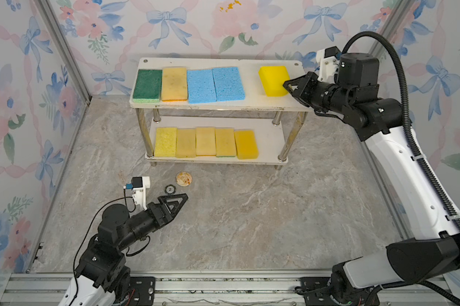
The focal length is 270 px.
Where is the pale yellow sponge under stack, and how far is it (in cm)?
(174, 87), 74.4 cm
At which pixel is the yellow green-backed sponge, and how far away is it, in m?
(224, 137), 0.989 m
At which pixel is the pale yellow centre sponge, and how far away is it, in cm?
(186, 138), 99.1 cm
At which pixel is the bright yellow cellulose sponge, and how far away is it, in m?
(166, 144), 0.976 m
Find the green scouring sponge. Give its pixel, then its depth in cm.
(148, 84), 74.9 cm
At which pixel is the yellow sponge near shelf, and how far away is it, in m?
(247, 148), 0.963 m
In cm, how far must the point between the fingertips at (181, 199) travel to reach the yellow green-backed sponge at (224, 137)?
31.6
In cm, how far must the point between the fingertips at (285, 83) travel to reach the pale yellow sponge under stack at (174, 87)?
29.5
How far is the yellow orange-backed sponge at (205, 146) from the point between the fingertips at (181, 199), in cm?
25.5
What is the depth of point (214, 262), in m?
0.806
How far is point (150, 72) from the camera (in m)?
0.781
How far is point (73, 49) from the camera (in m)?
1.077
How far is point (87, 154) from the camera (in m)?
1.044
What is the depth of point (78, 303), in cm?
53.0
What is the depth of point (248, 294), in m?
0.765
